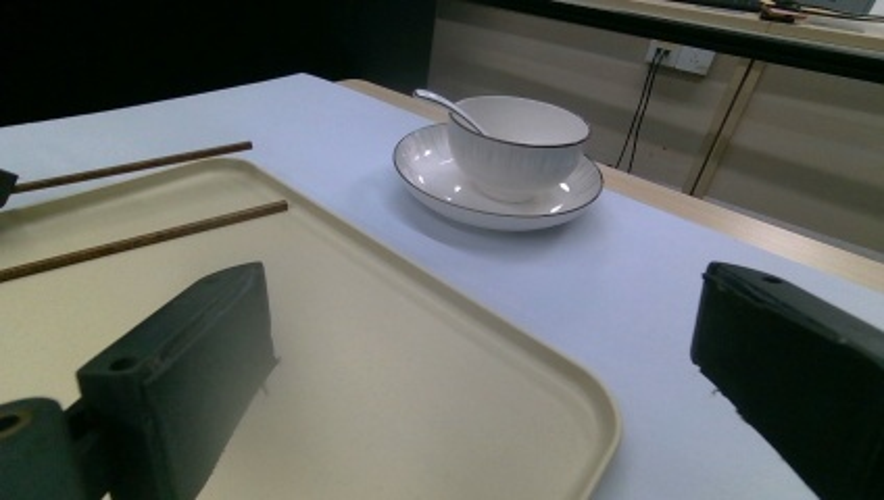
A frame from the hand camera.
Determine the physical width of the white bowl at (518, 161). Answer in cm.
9.7

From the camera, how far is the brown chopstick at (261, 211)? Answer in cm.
34.4

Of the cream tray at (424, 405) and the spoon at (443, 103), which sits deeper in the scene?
spoon

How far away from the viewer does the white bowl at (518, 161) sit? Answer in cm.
33.1

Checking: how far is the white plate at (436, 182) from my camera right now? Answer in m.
0.405

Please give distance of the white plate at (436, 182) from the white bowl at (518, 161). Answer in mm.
95

